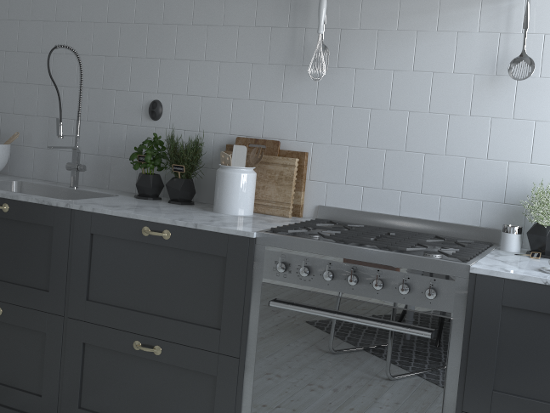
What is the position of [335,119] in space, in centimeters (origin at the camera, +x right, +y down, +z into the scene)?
(26, -38, 326)

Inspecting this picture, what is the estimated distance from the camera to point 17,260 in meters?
3.28

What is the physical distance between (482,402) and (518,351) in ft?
0.68

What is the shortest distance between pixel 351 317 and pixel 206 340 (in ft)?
1.98

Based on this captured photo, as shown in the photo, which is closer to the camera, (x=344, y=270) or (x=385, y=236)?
(x=344, y=270)

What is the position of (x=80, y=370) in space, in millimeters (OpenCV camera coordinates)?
(-805, 679, 3151)

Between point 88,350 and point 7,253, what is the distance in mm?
581

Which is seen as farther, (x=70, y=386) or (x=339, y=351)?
(x=70, y=386)

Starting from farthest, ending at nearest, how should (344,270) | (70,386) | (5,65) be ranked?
(5,65) > (70,386) > (344,270)

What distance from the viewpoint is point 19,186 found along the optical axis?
3.82 m

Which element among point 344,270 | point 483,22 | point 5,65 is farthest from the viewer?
point 5,65

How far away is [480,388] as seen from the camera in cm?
245

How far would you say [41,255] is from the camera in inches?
127

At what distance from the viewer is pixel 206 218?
3.02m

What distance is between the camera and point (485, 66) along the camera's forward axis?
2.97 meters

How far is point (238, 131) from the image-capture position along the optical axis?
136 inches

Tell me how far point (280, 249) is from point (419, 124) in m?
0.84

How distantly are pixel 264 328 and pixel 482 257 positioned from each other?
2.68 feet

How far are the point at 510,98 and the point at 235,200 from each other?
119 cm

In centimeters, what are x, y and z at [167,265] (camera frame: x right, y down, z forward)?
(-42, 23, 295)

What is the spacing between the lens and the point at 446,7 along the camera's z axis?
302 cm

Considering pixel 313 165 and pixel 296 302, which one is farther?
pixel 313 165

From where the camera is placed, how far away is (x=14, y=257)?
3.28 metres
